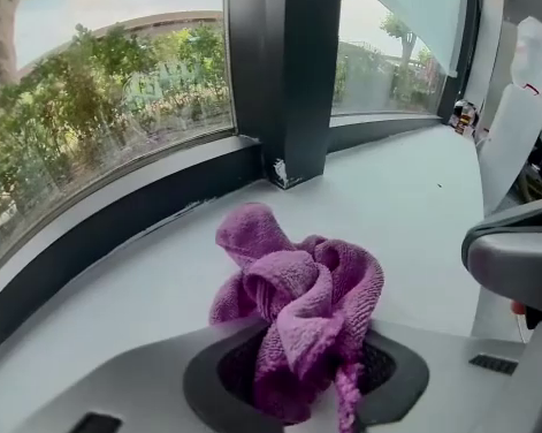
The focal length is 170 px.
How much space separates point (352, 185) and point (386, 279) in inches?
5.73

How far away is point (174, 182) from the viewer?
0.18 metres

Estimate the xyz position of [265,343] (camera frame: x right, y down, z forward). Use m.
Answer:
(-0.005, 0.063, 0.075)

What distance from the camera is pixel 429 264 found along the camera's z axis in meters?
0.13

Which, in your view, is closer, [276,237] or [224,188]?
[276,237]

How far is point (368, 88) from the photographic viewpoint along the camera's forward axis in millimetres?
401

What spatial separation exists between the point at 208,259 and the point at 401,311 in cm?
17.3

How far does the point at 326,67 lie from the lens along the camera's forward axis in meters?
0.15

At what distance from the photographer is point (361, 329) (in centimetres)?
6.5

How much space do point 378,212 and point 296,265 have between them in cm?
15.7

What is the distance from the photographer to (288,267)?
0.276 feet

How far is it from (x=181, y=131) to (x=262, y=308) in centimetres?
25.6

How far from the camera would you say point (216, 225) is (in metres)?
0.19

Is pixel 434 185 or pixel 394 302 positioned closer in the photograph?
pixel 394 302

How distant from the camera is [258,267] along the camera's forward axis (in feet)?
0.28

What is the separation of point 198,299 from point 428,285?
20.4 centimetres

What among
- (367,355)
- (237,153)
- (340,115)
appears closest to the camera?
(367,355)

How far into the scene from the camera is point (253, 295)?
0.09 meters

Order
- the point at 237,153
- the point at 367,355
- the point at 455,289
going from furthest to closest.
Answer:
the point at 237,153, the point at 455,289, the point at 367,355

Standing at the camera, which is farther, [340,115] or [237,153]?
[340,115]

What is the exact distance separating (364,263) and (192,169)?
0.19 metres

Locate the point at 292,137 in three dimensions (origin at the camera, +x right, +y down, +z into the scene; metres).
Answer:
(0.023, -0.088, 0.186)

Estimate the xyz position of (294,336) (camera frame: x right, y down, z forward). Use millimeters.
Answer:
(8, 52, 65)
